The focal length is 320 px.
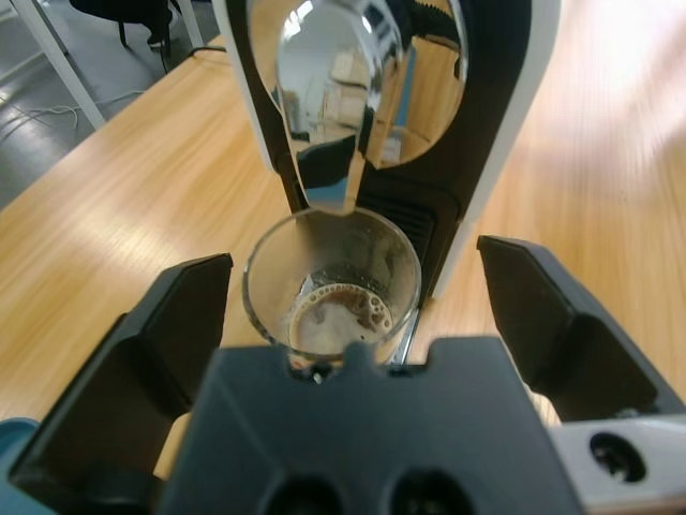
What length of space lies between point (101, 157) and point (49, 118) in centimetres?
204.9

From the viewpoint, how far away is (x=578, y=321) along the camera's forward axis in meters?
0.071

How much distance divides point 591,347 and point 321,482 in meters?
0.066

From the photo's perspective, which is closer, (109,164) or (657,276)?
(657,276)

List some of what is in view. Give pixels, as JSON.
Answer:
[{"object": "glass", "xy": [332, 285]}]

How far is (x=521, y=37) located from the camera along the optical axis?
0.262ft

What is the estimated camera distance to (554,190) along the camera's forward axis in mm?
297

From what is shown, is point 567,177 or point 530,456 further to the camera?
point 567,177

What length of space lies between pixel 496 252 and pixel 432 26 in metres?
0.066

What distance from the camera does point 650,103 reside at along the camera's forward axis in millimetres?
369

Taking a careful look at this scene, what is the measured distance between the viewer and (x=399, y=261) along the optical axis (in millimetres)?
138

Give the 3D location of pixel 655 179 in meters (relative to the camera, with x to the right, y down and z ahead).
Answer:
(0.297, -0.096, 0.302)

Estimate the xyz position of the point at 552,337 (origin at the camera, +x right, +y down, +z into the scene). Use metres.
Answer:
(0.049, 0.014, 0.077)

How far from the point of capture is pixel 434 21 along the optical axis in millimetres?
78

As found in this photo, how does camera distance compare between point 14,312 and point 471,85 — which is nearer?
point 471,85

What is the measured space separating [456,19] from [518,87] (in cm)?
2.7

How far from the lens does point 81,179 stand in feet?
1.039

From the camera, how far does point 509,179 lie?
30.6 cm
